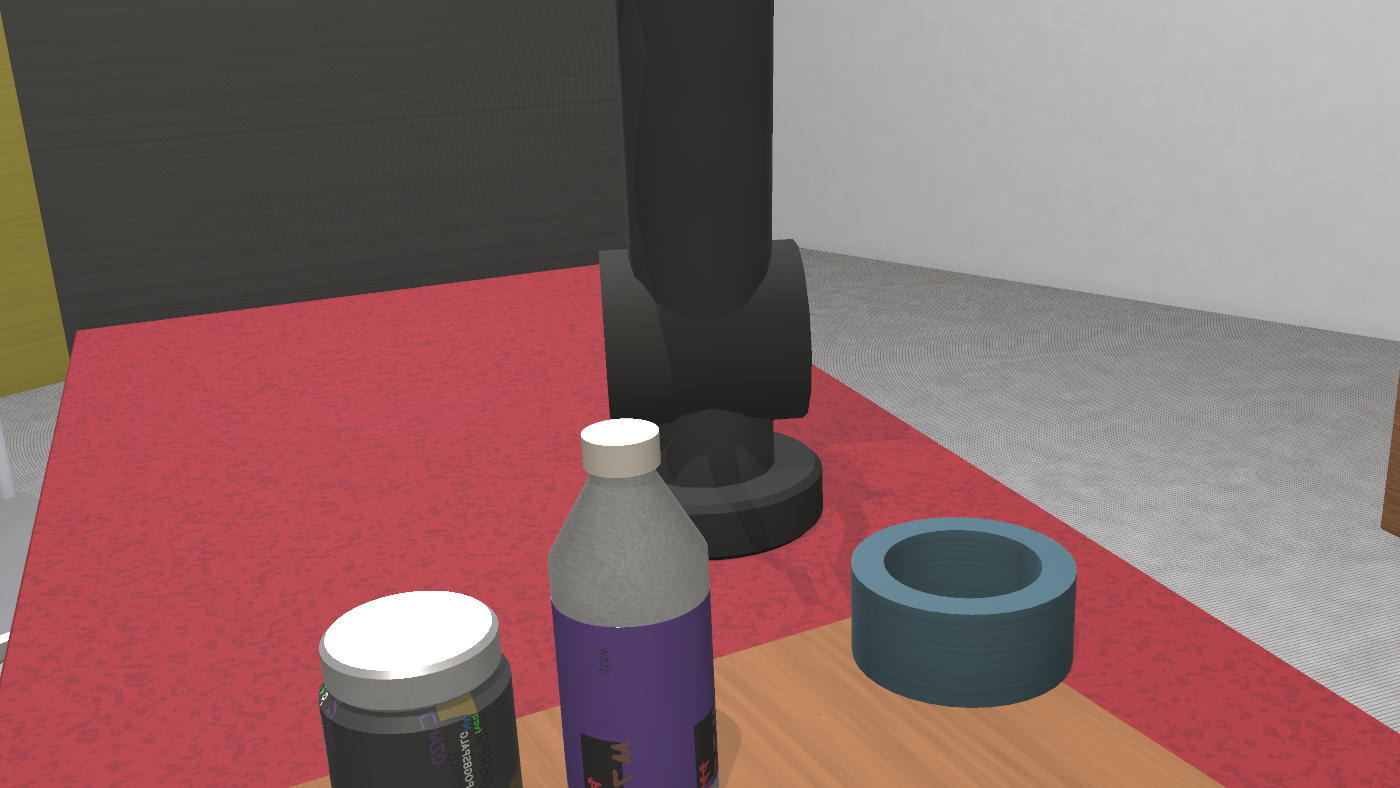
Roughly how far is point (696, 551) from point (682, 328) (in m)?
0.258

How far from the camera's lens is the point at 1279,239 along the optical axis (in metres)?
3.770

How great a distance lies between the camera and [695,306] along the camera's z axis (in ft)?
2.516

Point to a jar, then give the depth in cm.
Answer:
[418, 696], 43.2 cm

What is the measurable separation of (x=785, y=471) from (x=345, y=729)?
430mm

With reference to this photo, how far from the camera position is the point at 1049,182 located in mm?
4212

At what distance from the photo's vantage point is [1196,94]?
382.4 cm

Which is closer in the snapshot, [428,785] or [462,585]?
[428,785]

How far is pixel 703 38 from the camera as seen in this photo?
681 mm

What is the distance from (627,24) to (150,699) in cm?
41.0

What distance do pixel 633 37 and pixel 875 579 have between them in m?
0.295

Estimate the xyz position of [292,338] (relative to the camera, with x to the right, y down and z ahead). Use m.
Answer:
(-0.381, -0.052, 1.292)

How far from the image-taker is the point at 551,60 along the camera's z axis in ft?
4.730

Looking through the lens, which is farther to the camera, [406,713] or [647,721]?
[647,721]

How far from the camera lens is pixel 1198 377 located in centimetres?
341.8

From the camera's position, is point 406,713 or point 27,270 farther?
point 27,270

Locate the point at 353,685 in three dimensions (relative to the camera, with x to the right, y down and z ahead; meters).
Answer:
(-0.109, 0.091, 0.433)

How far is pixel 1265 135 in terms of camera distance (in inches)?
146.55
